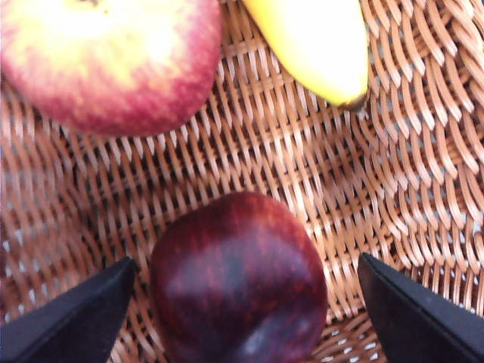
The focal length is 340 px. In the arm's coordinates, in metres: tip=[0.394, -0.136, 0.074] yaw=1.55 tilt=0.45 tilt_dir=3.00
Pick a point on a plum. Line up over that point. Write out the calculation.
Plum: pixel (238, 279)
Where the gripper would land: (250, 264)
Offset right in the image ≈ -0.005 m
Offset up in the image ≈ 0.000 m
Image right, in the arm's axes = (cos(yaw), sin(yaw)) = (cos(1.55), sin(1.55)) = (0.021, 1.000)
Image up, in the arm's axes = (-sin(yaw), cos(yaw)) = (-1.000, 0.021)
Move = offset right × image right + offset up × image up = -0.005 × (0.021, 1.000) + 0.000 × (-1.000, 0.021) = (0.000, -0.005) m
New position = tip + move = (0.394, -0.136) + (0.000, -0.005) = (0.394, -0.141) m
Distance to move = √(0.000² + (-0.005)²) = 0.005 m
Already lined up (within 0.02 m)? 0.005 < 0.02, so yes
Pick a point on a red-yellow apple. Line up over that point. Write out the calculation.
Red-yellow apple: pixel (107, 63)
Where the gripper would land: (250, 264)
Offset right in the image ≈ -0.040 m
Offset up in the image ≈ 0.059 m
Image right, in the arm's axes = (cos(yaw), sin(yaw)) = (cos(1.55), sin(1.55)) = (0.021, 1.000)
Image up, in the arm's axes = (-sin(yaw), cos(yaw)) = (-1.000, 0.021)
Move = offset right × image right + offset up × image up = -0.040 × (0.021, 1.000) + 0.059 × (-1.000, 0.021) = (-0.060, -0.039) m
New position = tip + move = (0.394, -0.136) + (-0.060, -0.039) = (0.334, -0.175) m
Distance to move = √((-0.060)² + (-0.039)²) = 0.072 m
Already lined up (within 0.02 m)? 0.072 ≥ 0.02, so no
